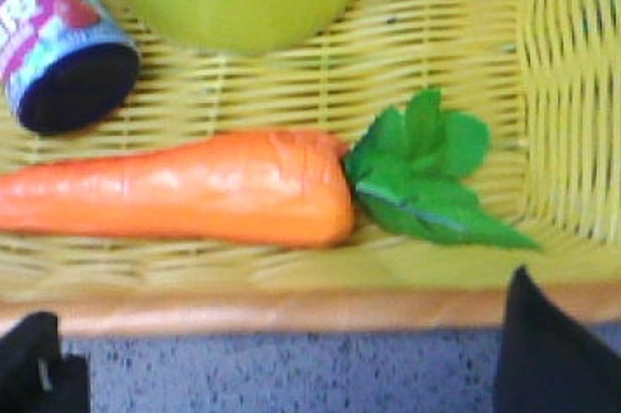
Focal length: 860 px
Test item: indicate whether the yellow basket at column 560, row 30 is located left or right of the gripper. Right
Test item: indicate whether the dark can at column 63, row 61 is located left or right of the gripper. Left
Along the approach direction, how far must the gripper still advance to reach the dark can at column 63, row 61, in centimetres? Roughly 17.3cm
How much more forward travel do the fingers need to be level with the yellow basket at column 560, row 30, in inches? Roughly 8.0in
